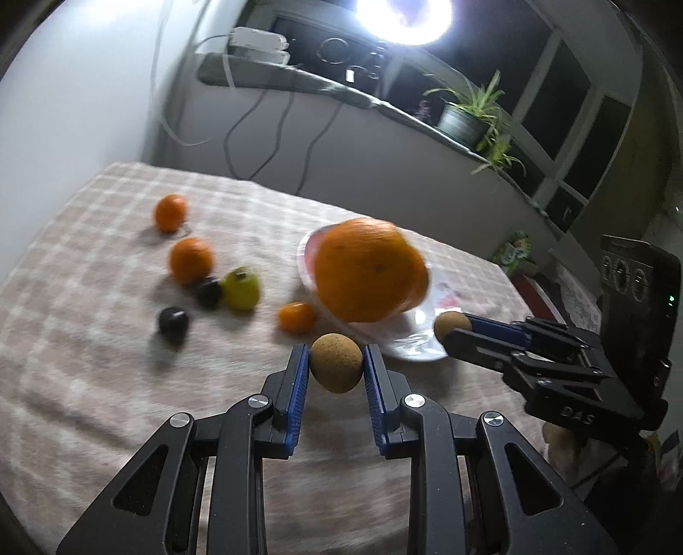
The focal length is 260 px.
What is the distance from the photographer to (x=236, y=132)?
493 millimetres

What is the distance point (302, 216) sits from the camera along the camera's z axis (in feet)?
1.119

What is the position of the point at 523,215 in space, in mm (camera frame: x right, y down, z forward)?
(728, -267, 810)

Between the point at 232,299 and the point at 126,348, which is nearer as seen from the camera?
the point at 126,348

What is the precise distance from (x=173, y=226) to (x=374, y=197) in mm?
572

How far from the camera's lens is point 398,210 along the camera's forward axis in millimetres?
734

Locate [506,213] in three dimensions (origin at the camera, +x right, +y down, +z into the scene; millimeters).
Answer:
(621, -259, 794)

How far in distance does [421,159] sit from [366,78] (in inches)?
10.97

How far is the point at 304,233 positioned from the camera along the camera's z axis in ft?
1.025

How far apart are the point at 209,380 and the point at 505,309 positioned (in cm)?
45.6

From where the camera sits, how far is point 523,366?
4.33 inches

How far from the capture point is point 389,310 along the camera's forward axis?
173mm

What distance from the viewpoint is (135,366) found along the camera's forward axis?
0.410 feet

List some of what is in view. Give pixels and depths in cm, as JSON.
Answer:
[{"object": "yellow-green fruit", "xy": [240, 289], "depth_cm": 18.6}, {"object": "brown kiwi", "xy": [337, 363], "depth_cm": 11.1}]

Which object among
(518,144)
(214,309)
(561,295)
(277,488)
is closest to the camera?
(277,488)

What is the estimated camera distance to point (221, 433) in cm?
6.2

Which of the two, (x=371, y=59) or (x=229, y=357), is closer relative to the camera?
(x=229, y=357)

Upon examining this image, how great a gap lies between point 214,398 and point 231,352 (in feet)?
0.121
